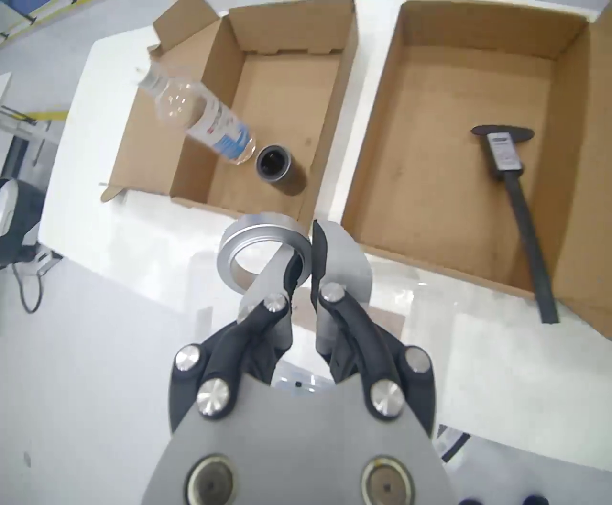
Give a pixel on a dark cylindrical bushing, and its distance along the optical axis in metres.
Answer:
(279,169), 0.309 metres

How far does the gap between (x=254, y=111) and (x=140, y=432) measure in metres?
1.953

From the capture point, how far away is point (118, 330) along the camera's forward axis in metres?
1.447

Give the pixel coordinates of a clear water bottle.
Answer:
[205, 119]

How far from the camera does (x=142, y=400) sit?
4.396 ft

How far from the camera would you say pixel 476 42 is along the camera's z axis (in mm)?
280

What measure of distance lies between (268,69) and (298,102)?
9.5cm

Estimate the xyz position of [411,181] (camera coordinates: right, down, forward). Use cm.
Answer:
(14.3, -8.3, 30.4)

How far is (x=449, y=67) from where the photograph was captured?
0.298 m

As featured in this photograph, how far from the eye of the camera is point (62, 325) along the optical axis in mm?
1633

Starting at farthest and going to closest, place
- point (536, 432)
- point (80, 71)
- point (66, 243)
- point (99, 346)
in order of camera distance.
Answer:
point (80, 71), point (99, 346), point (66, 243), point (536, 432)

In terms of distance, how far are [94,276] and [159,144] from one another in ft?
5.834

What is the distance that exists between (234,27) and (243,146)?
0.208m

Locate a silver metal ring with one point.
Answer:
(263,239)

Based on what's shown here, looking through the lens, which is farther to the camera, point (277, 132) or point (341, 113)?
point (277, 132)

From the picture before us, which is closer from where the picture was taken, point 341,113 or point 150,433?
point 341,113

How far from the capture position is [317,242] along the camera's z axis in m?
0.116

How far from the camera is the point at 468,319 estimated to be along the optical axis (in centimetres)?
27.5

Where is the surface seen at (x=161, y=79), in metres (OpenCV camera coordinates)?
(-0.151, -0.172, 0.227)

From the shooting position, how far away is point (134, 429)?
1345 millimetres
